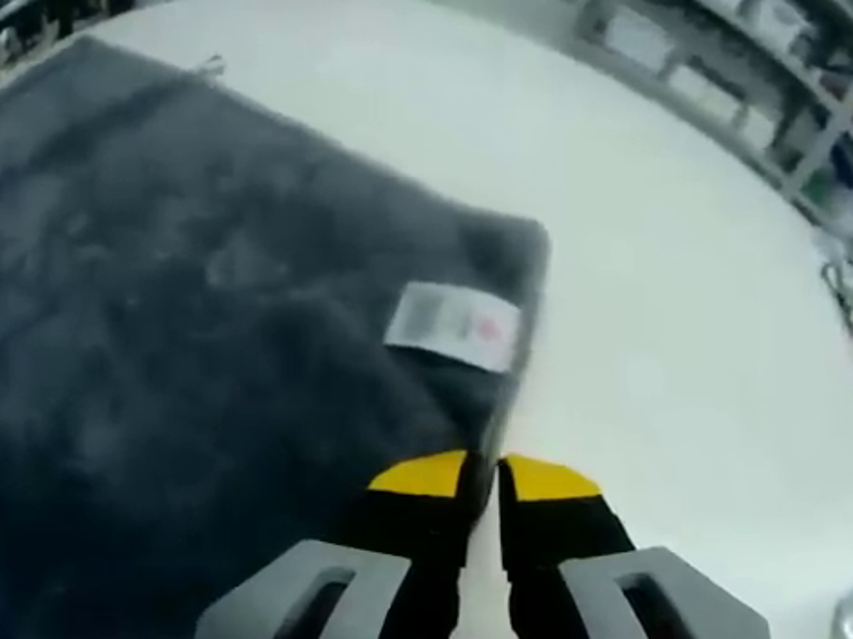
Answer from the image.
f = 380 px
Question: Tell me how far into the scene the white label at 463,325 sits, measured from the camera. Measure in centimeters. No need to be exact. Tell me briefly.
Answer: The distance between the lens and the white label at 463,325 is 15 cm.

